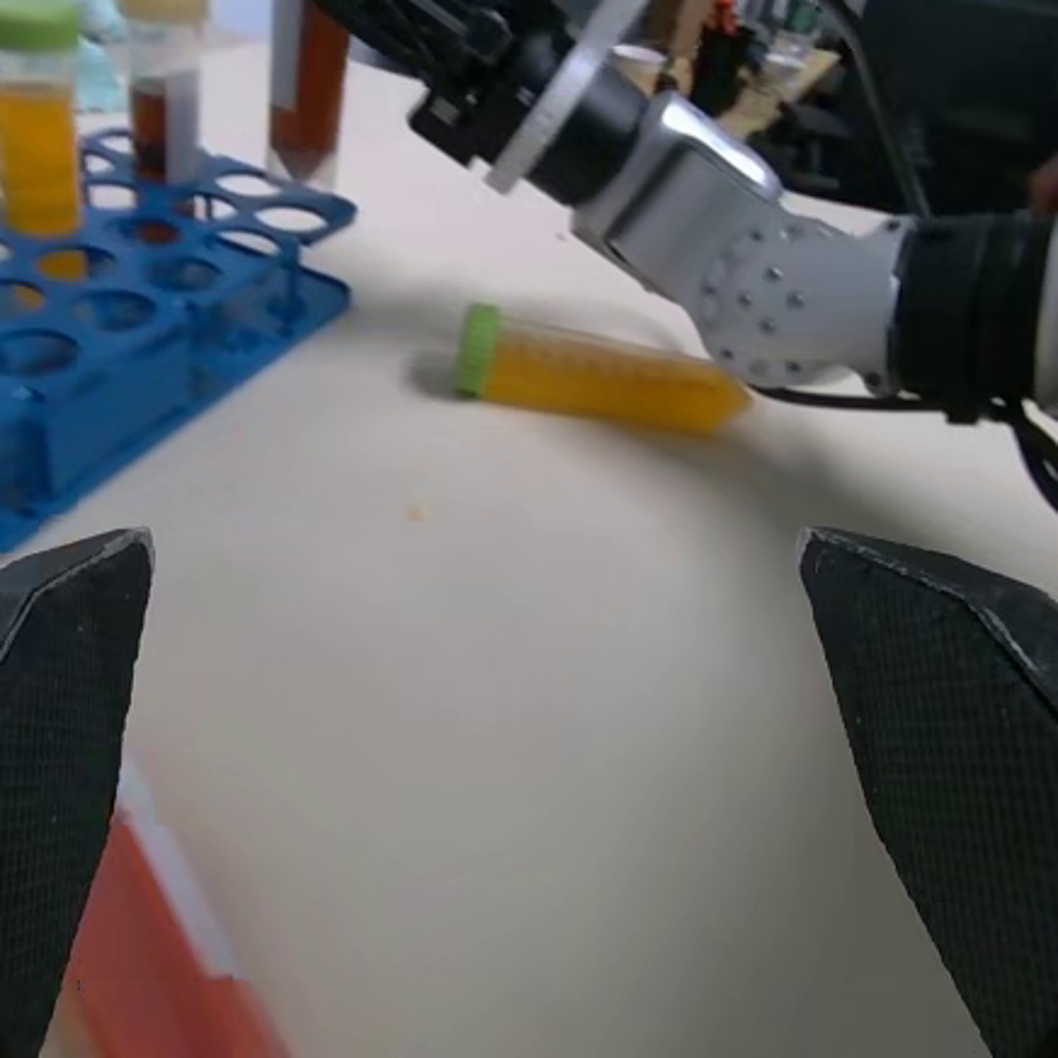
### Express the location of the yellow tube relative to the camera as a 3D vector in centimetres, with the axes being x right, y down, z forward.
[5.2, -4.3, 36.3]

